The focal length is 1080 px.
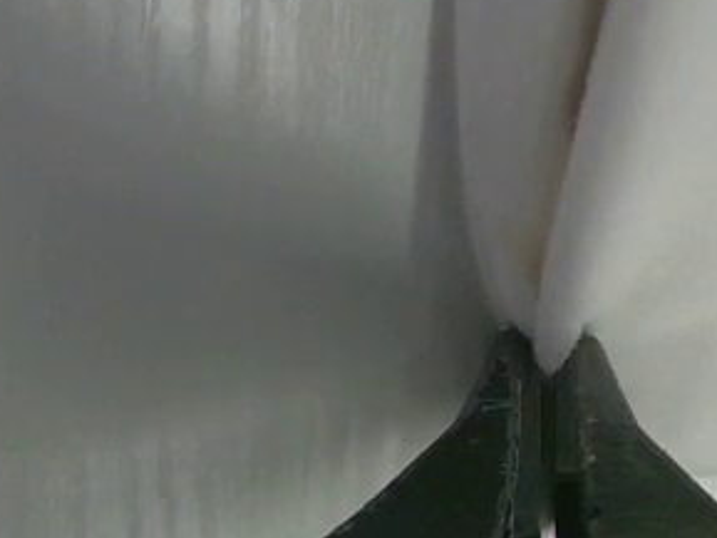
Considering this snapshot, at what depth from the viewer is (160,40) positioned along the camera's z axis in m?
0.11

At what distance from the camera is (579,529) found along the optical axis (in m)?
0.08

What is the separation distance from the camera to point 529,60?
13.0cm

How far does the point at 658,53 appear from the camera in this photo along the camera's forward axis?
135mm

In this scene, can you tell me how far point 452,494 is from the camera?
0.09 meters

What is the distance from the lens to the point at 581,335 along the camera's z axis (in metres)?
0.14

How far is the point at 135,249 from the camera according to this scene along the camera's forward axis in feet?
0.39

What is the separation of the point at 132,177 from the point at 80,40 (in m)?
0.01

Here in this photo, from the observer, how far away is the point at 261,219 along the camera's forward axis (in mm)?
122

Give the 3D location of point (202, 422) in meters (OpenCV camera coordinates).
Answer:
(-0.017, 0.018, 0.130)

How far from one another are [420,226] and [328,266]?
1.2cm

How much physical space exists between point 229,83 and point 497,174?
0.124 feet

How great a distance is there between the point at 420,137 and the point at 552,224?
26 mm

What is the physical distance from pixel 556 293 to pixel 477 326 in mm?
11

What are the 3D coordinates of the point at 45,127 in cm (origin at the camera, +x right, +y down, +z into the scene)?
(-2.9, -1.3, 10.8)

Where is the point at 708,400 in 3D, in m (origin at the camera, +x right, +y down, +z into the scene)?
(0.057, 0.022, 0.170)

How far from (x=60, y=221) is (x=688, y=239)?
8.6 cm

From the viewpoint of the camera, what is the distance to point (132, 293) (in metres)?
0.12
